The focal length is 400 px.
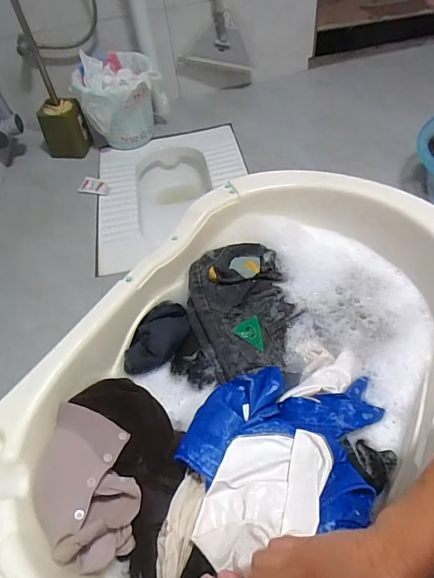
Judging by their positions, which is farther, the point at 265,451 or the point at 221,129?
the point at 221,129

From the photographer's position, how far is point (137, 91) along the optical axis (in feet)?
3.79

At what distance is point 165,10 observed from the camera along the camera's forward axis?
1291mm

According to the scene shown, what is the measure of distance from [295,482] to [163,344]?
0.29 meters

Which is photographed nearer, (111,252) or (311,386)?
(311,386)

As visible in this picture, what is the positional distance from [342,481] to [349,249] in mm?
434

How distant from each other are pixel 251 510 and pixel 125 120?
1.13 meters

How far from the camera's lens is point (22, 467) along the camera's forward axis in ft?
1.59

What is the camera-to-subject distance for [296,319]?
679 millimetres

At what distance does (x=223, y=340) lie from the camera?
647 millimetres

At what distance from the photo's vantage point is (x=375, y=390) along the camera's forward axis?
0.59 m

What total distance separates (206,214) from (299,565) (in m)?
0.57

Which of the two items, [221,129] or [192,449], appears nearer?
[192,449]

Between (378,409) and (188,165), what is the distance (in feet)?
3.38

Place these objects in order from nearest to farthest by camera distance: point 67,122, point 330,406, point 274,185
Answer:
point 330,406 → point 274,185 → point 67,122

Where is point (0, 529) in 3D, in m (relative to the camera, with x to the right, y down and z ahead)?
(-0.231, 0.256, 0.425)

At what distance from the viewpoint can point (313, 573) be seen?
0.32 metres

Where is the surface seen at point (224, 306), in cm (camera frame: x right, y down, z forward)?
(1.2, 2.9, 67.5)

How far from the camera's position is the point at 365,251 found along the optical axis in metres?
0.75

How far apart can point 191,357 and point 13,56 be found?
3.929 ft

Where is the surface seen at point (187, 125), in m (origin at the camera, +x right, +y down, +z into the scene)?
(-0.107, -0.592, 1.450)

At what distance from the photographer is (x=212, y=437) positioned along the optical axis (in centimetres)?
50.2

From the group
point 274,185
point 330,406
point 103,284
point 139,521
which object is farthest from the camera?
point 103,284
